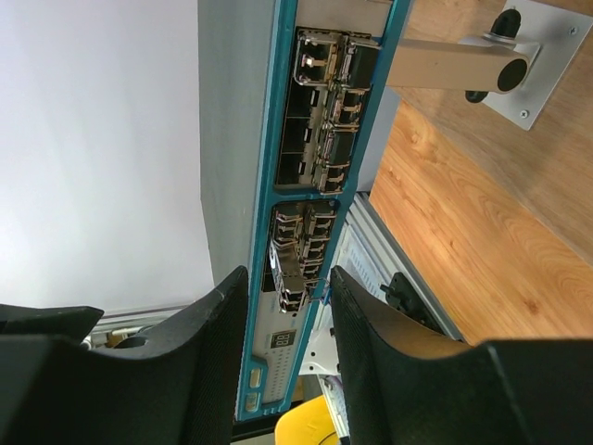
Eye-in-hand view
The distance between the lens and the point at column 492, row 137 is 396 mm.
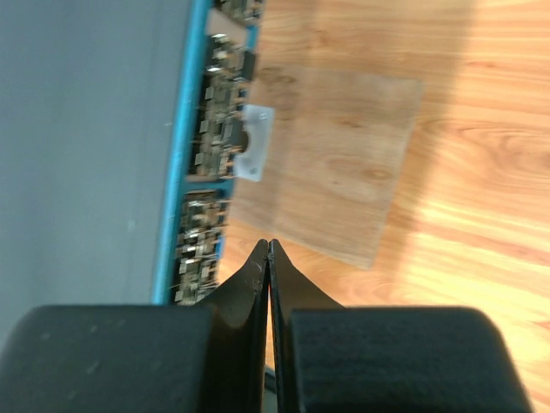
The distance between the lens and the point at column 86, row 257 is 165 mm.
